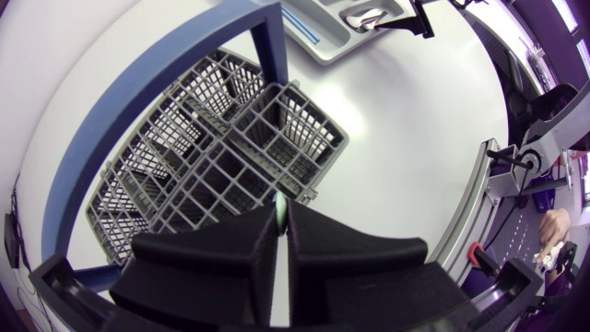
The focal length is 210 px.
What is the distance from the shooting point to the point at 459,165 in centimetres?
27.6

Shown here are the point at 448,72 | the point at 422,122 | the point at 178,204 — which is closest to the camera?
the point at 178,204

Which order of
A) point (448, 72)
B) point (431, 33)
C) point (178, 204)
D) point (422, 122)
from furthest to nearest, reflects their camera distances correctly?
point (448, 72) > point (422, 122) > point (431, 33) > point (178, 204)

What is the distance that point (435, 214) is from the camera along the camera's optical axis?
25.5 centimetres

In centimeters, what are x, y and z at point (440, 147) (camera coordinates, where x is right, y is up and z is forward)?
(25.8, 0.5, 28.2)

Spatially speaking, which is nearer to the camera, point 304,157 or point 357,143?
point 304,157

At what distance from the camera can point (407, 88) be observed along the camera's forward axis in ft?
1.00

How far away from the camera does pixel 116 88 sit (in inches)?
2.02

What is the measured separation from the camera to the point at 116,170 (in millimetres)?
141

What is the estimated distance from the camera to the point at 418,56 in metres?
0.33

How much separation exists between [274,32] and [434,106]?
1.124ft

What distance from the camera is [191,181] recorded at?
0.14m

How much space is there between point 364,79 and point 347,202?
0.630 ft

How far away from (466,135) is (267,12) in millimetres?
414

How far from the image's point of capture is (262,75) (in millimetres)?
146

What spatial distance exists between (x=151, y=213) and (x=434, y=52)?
54.8cm

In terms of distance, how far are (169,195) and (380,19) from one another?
1.544 feet

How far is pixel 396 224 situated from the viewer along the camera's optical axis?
25.1cm

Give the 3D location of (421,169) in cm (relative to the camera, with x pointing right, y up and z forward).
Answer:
(20.7, -2.9, 27.2)

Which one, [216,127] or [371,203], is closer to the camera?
[216,127]

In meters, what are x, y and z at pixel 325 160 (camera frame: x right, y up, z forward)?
(0.029, -0.008, 0.153)

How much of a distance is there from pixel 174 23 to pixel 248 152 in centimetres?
38.4

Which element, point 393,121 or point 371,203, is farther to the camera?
point 393,121
